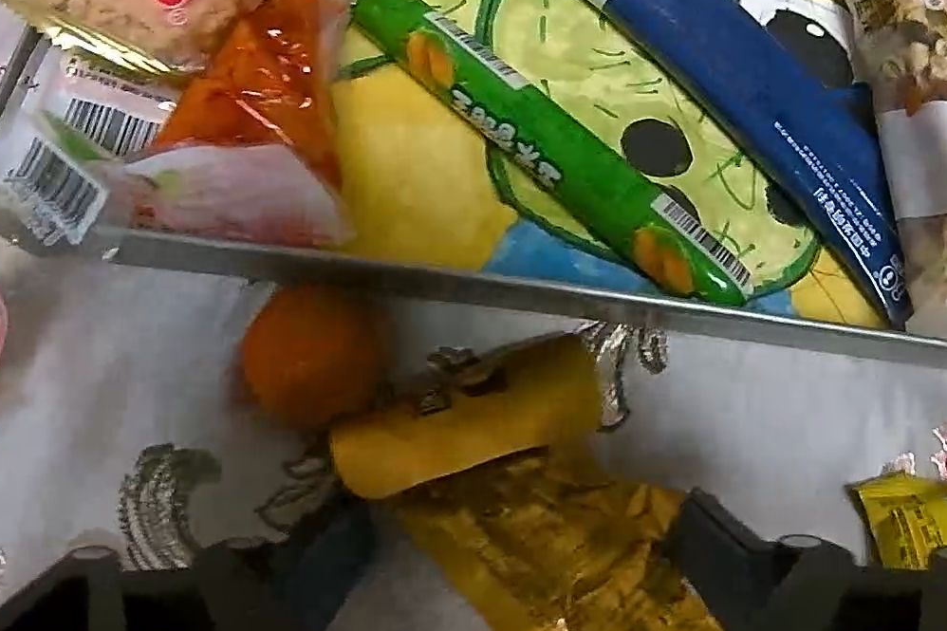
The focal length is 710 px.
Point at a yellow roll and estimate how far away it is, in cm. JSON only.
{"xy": [462, 435], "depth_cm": 13.9}
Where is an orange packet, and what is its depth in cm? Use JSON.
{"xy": [282, 46], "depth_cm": 15.3}
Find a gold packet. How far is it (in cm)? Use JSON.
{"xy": [566, 567], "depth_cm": 14.3}
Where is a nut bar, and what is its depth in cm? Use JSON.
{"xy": [946, 112], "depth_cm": 16.5}
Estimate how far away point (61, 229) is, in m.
0.133
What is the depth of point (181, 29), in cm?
14.4
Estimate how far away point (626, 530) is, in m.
0.147
